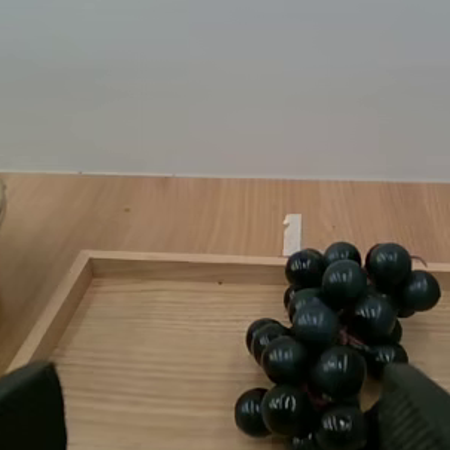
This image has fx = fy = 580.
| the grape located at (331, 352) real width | 2 cm |
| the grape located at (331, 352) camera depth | 23 cm |
